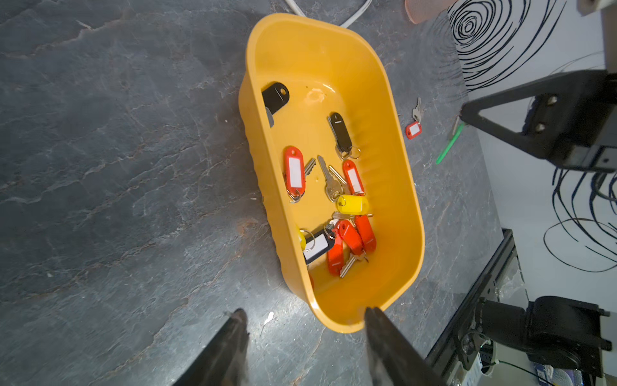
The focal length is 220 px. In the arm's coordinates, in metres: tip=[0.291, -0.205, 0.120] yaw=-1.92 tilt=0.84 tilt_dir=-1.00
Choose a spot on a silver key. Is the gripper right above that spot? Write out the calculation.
Silver key: at (333, 185)
Going straight down, the gripper lands at: (233, 276)
Error right in the picture ≈ 0.110 m
Error up in the picture ≈ 0.087 m
Picture right, in the arm's axes = (cos(yaw), sin(yaw)) = (cos(-1.92), sin(-1.92)) = (-0.342, -0.940)
Picture up, in the arm's axes = (-sin(yaw), cos(yaw)) = (0.940, -0.342)
Move = error right · picture right + error up · picture up = 0.110 · (-0.342, -0.940) + 0.087 · (0.940, -0.342) = (0.044, -0.133) m
Target = tip + move = (0.291, -0.205) + (0.044, -0.133) = (0.335, -0.338) m
Length of the move = √(0.044² + (-0.133)²) = 0.140 m
Lined up (within 0.02 m)? 0.140 ≥ 0.02, so no
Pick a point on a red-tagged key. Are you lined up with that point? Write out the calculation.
Red-tagged key: at (350, 170)
Going straight down, the gripper lands at: (233, 276)
Error right in the picture ≈ 0.138 m
Error up in the picture ≈ 0.108 m
Picture right, in the arm's axes = (cos(yaw), sin(yaw)) = (cos(-1.92), sin(-1.92)) = (-0.342, -0.940)
Picture up, in the arm's axes = (-sin(yaw), cos(yaw)) = (0.940, -0.342)
Move = error right · picture right + error up · picture up = 0.138 · (-0.342, -0.940) + 0.108 · (0.940, -0.342) = (0.054, -0.167) m
Target = tip + move = (0.291, -0.205) + (0.054, -0.167) = (0.345, -0.372) m
Length of the move = √(0.054² + (-0.167)²) = 0.176 m
Lined up (within 0.02 m)? 0.176 ≥ 0.02, so no
